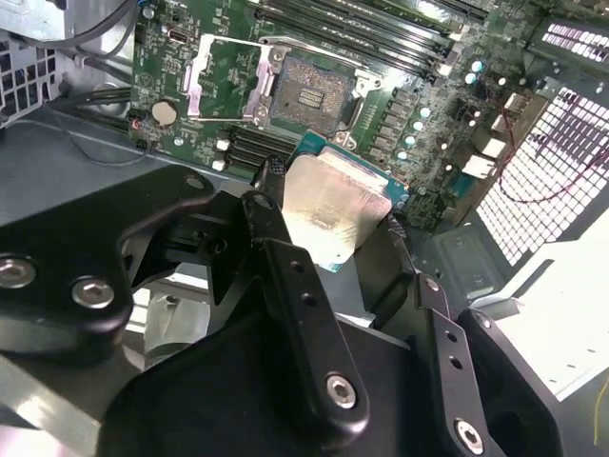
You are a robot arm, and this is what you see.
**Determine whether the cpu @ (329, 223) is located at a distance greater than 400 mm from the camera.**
Nope

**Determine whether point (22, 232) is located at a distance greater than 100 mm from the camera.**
Nope

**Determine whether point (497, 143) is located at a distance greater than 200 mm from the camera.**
Yep

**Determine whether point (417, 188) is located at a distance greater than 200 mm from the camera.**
Yep

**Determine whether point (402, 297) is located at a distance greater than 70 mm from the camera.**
Yep

